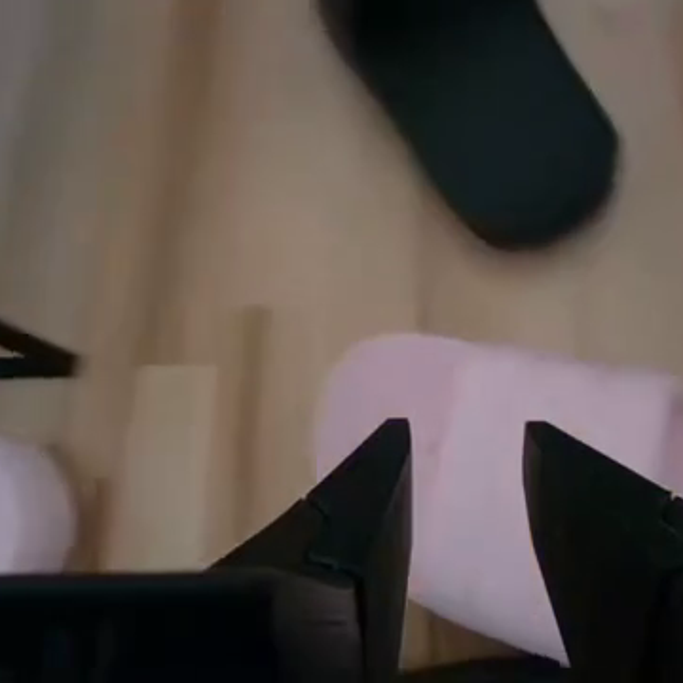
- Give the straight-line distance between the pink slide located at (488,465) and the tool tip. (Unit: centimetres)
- 9.9 centimetres
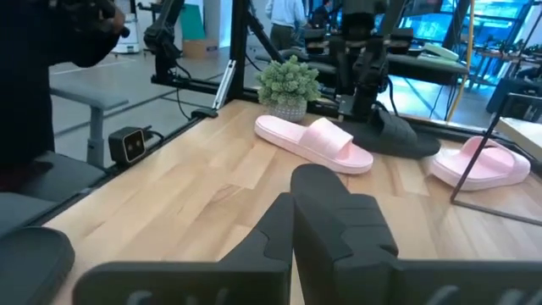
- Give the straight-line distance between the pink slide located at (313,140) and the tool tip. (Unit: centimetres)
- 40.6 centimetres
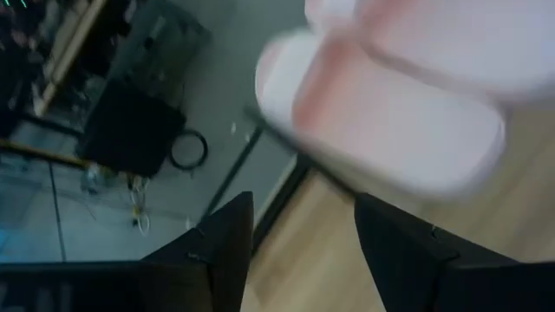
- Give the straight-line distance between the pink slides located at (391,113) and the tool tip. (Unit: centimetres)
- 13.9 centimetres
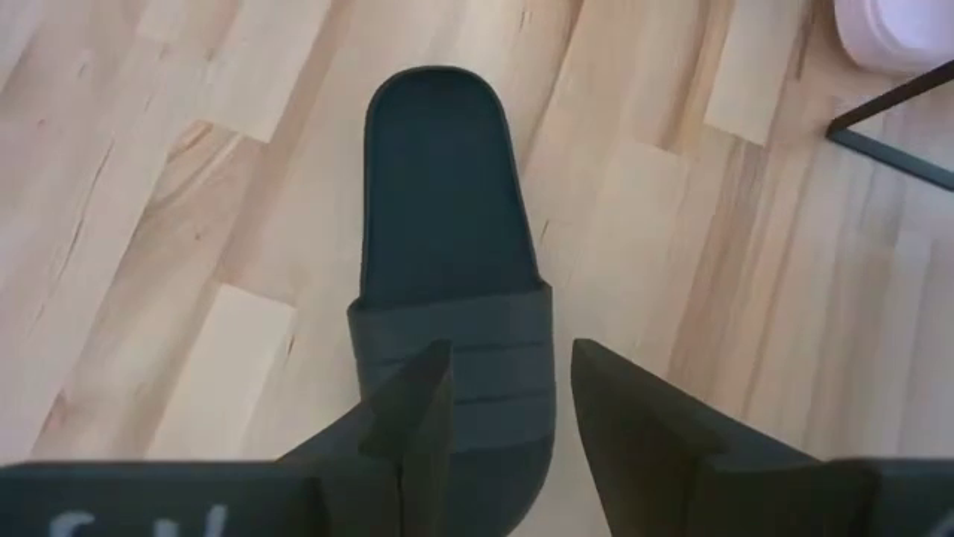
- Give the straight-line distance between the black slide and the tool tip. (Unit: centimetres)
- 12.5 centimetres
